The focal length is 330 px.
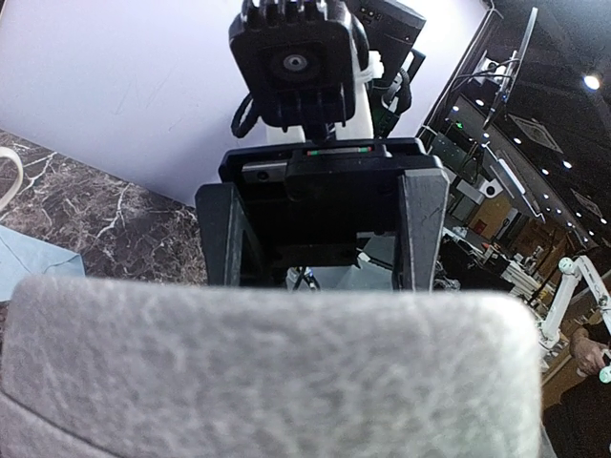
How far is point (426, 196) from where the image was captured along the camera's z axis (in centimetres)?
12.3

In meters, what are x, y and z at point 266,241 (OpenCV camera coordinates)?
(-0.016, 0.006, 0.176)

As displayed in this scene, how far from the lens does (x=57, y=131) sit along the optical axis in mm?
559

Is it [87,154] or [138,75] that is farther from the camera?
[87,154]

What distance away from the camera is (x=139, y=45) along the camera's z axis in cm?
52.2

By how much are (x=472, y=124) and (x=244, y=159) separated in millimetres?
3981

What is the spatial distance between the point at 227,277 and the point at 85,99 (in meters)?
0.656

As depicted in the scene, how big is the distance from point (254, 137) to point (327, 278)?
31.7cm

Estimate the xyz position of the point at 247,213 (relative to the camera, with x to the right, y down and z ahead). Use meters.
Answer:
(-0.025, -0.008, 0.163)

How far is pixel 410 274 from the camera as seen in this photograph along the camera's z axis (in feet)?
0.372

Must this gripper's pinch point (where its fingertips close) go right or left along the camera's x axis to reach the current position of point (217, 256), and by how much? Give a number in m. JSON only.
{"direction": "left", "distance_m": 0.035}

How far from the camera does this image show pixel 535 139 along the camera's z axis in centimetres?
407.0

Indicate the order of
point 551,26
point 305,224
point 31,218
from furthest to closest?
point 551,26
point 31,218
point 305,224

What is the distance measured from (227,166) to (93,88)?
1.977ft

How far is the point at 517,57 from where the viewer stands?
474 millimetres

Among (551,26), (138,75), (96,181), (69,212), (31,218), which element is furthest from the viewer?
(551,26)

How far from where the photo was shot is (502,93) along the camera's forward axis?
514 mm

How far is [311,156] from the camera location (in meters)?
0.149

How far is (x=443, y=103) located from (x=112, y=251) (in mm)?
697

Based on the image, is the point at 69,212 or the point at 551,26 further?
the point at 551,26

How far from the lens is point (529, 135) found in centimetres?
413.8

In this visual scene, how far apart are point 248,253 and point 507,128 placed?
5.464 metres

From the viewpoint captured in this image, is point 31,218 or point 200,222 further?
point 31,218

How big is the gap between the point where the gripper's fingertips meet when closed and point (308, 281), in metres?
0.473

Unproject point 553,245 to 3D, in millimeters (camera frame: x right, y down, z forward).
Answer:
(3880, 235, 3924)

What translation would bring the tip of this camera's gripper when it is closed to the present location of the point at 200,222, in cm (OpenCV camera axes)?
(-4.5, -5.7, 4.5)

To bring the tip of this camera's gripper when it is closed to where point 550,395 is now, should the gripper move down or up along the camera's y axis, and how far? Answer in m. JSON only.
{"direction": "down", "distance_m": 1.073}
